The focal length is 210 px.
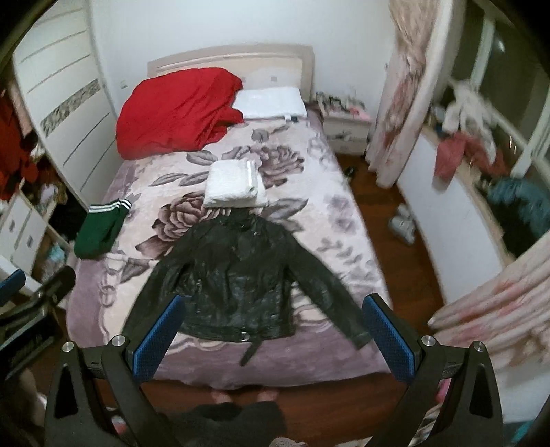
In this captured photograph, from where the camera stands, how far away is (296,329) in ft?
2.276

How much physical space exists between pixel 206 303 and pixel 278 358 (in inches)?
12.76

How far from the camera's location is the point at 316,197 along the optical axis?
3.350 ft

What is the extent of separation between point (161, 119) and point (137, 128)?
0.645ft

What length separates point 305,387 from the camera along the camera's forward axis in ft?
3.151

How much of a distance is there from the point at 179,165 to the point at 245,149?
404 millimetres

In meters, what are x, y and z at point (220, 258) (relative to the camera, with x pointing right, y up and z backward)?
(-0.216, -0.091, -0.815)

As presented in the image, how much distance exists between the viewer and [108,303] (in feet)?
2.219

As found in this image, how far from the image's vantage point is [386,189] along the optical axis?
1.816 metres

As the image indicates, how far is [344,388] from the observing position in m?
0.948

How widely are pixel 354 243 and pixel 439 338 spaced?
3.191ft

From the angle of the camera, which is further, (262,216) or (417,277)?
(417,277)

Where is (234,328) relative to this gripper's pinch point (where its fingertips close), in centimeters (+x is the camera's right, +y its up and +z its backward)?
(-14.3, -29.1, -56.3)

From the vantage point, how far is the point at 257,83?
5.055ft

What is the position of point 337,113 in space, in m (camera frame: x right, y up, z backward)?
(0.549, 1.079, -1.620)

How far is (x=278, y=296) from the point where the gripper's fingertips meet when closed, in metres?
0.650

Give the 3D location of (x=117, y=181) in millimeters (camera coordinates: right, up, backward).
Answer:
(-1011, 341, -1059)

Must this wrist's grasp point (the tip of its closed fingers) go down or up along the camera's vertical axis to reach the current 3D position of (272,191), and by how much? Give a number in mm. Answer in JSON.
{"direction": "up", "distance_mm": 251}

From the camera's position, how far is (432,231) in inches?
52.75

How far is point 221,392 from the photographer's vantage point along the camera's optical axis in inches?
36.01

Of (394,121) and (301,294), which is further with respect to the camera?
(394,121)

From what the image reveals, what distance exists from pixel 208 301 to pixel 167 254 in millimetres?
275

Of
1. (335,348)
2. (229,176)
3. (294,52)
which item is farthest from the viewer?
(294,52)

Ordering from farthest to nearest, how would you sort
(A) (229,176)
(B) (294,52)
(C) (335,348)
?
(B) (294,52) → (A) (229,176) → (C) (335,348)

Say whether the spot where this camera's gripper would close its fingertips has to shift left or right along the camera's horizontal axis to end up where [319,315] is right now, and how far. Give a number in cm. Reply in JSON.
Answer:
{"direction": "right", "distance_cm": 15.7}

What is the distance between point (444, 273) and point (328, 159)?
1.170 meters

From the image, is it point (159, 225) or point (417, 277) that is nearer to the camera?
point (159, 225)
